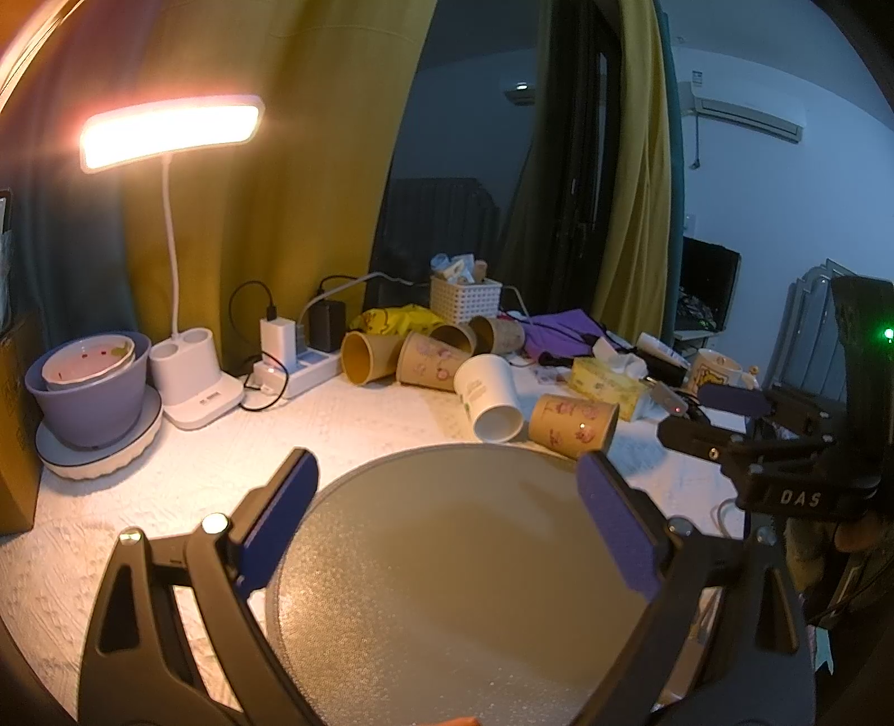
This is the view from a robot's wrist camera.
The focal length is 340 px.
Let me know the length of the white paper cup @ <482, 381>. Report lengths in mm.
Answer:
~101 mm
Teleop here, how wide is the white paper cup @ <482, 381> so I can set the jaws in mm?
Answer:
~57 mm
Estimate the distance from the camera to the white paper cup @ <482, 381>. Report lengths in mm.
Answer:
~365 mm
